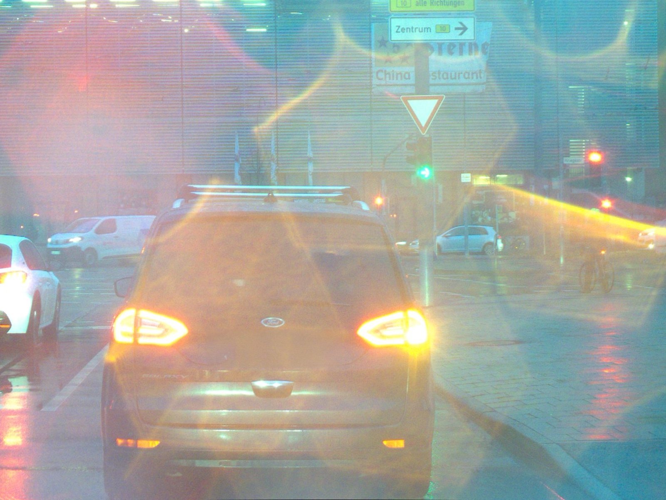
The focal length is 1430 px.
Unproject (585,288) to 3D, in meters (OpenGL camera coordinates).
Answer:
(4.70, -0.72, -26.60)

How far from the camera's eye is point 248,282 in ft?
23.4

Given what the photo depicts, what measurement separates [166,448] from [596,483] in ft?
9.85

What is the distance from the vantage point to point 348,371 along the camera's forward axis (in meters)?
7.17

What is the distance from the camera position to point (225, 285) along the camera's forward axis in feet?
23.7

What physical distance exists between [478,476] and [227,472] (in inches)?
49.3

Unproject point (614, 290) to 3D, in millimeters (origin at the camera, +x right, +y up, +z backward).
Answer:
(6215, -885, -31532)

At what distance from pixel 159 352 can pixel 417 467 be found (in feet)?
4.67

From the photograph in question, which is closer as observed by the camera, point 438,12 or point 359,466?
point 359,466

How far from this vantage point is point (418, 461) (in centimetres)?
717

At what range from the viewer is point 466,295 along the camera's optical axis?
23.8 feet

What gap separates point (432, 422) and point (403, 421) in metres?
0.19

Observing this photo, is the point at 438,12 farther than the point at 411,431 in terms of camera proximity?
Yes

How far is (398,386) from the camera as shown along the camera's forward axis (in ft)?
23.6

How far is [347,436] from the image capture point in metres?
7.13

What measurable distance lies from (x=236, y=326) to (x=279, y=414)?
49 cm

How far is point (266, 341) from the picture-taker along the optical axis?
7.17m

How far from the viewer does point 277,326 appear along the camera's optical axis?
7.15 m

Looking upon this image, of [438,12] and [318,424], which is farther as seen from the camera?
[438,12]

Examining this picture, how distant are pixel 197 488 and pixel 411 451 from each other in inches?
43.1

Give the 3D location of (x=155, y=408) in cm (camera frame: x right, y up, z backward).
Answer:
(-89, -78, -711)
